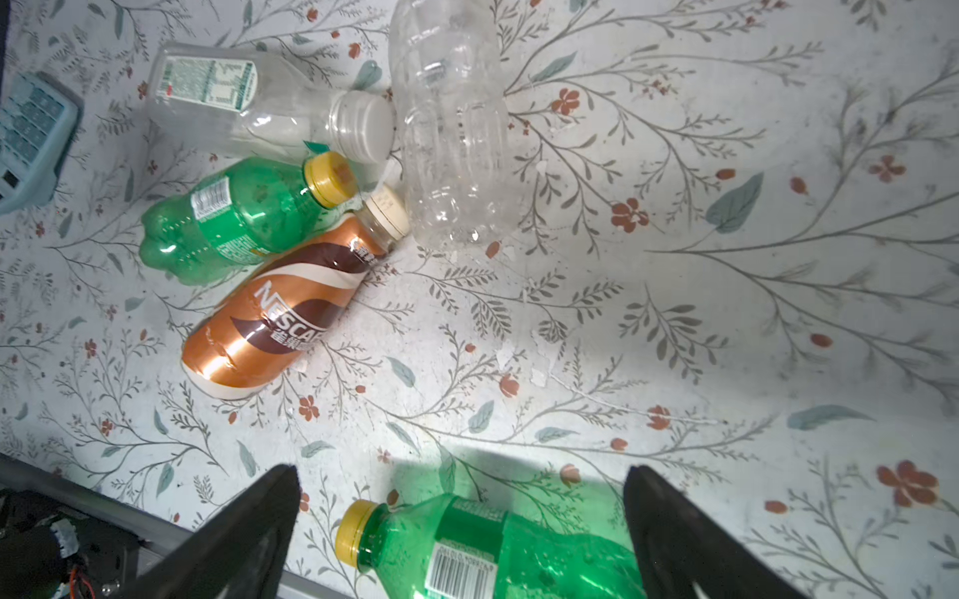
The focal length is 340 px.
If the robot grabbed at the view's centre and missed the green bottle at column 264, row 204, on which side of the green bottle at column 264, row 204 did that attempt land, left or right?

right

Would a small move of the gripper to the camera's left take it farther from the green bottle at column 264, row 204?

no

